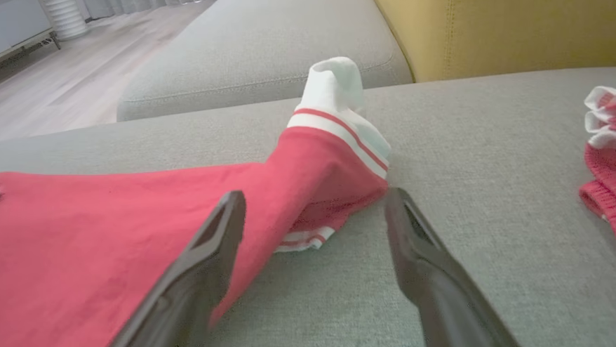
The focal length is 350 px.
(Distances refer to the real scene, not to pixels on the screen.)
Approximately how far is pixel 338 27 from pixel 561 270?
62.0 cm

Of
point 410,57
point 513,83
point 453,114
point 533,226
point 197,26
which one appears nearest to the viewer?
point 533,226

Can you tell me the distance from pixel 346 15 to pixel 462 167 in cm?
61.9

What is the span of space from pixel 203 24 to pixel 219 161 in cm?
71.7

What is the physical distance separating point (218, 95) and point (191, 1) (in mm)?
3510

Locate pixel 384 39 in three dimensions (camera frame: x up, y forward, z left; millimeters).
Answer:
(253, 649, -145)

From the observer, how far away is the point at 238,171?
0.271 m

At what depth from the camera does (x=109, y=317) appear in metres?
0.189

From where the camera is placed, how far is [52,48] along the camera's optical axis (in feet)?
9.185

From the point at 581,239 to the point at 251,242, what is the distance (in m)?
0.189

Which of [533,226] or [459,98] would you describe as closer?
[533,226]

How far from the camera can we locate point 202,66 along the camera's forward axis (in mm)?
645

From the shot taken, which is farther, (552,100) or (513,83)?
(513,83)

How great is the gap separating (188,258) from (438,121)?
288 mm

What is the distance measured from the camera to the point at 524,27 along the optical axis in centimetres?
46.0

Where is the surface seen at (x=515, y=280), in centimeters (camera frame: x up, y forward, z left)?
(-5.8, 18.4, -11.2)

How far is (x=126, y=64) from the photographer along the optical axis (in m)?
2.044

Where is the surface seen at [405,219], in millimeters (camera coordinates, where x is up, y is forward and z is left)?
(-12, 92, -26)

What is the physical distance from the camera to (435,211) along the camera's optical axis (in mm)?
227

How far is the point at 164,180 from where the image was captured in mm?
278

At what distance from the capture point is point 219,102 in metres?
0.606

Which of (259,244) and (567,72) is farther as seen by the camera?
(567,72)

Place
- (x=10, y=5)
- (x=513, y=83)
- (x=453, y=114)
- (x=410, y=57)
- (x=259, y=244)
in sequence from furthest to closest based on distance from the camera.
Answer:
(x=10, y=5) → (x=410, y=57) → (x=513, y=83) → (x=453, y=114) → (x=259, y=244)
